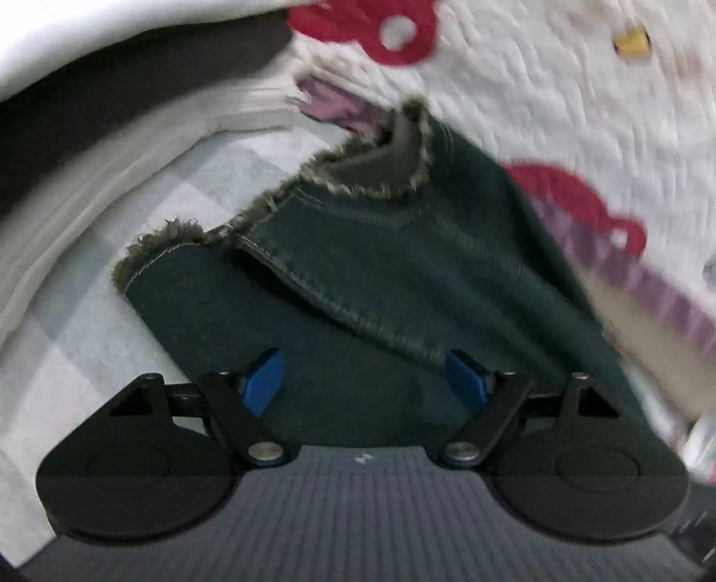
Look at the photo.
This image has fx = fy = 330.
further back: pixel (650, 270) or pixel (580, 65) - pixel (650, 270)
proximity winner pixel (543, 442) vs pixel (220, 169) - pixel (543, 442)
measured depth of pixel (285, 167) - 25.3cm
